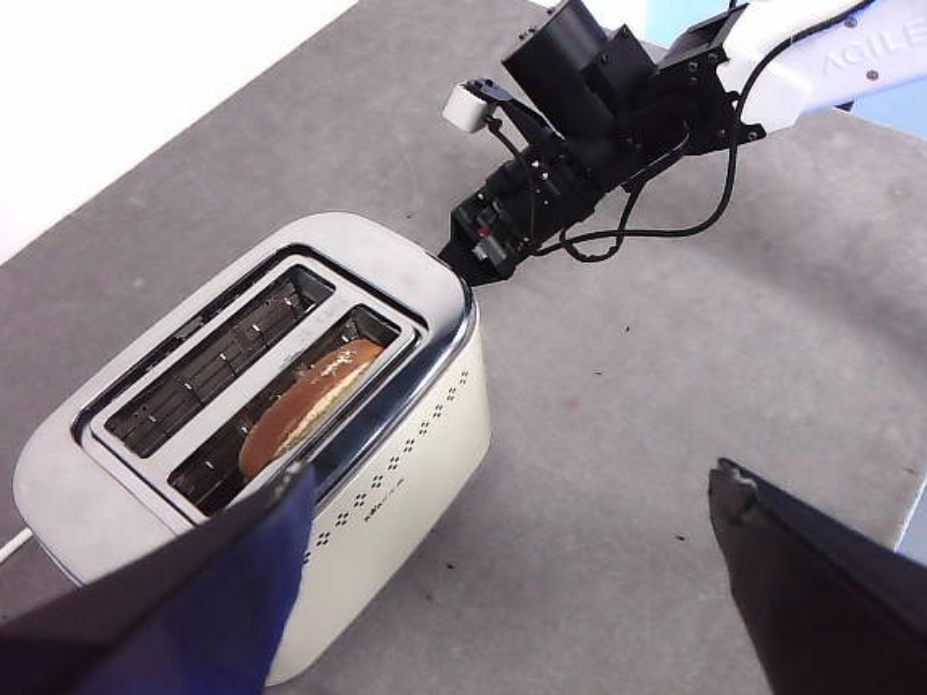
Gripper needs to line up with the bread. Right or left?
1) right
2) left
2
which way does the bread need to move to get to the toaster? left or right?
1) right
2) left
2
